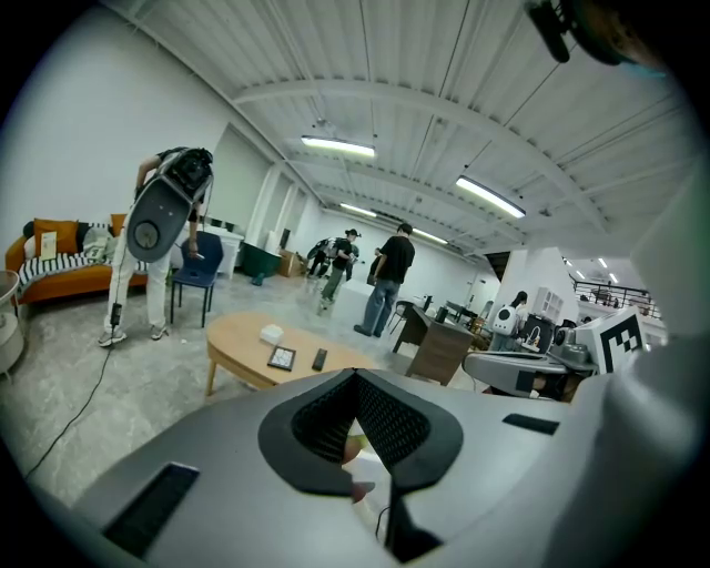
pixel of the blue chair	(203, 276)
